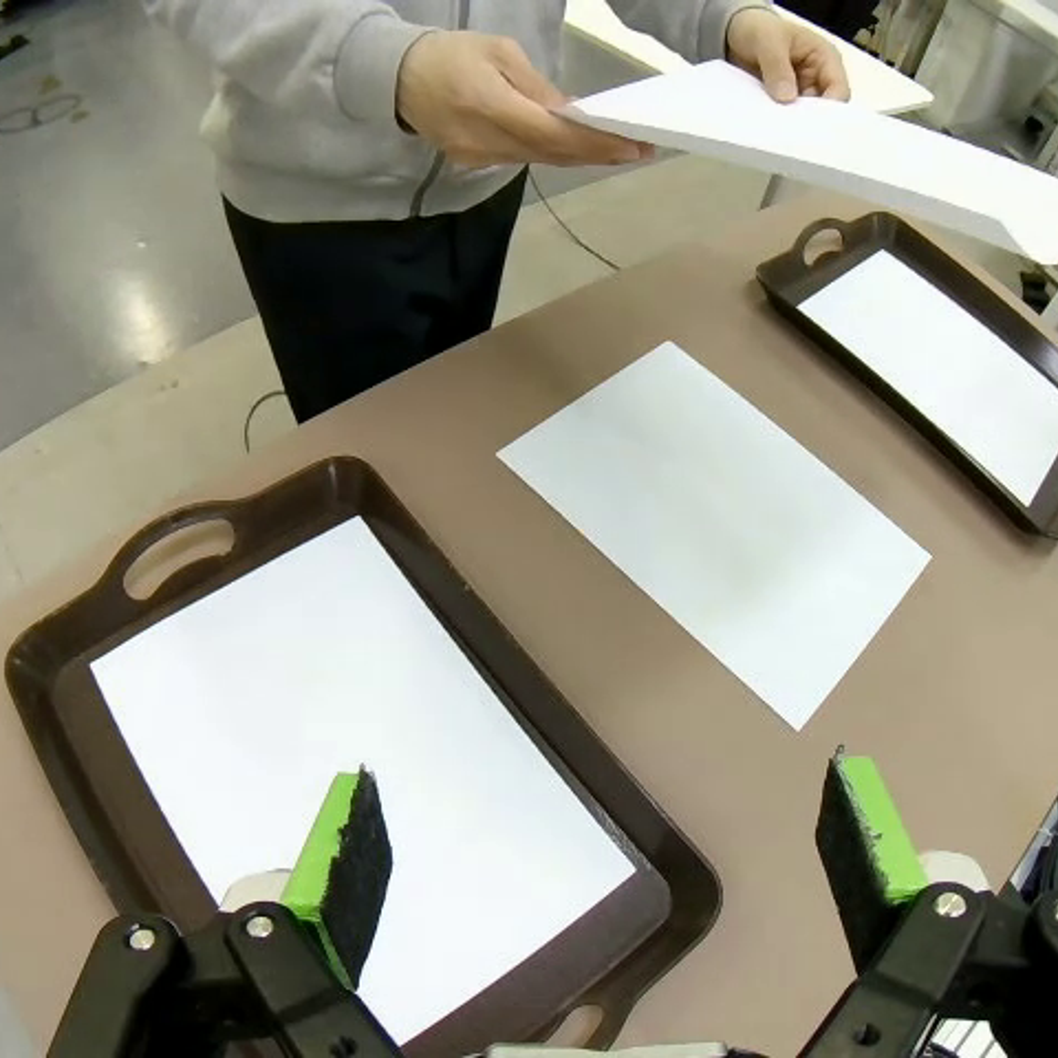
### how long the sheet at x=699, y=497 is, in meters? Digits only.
0.294

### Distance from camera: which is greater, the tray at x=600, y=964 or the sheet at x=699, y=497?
sheet

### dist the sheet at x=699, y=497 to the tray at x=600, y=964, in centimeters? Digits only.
34.6

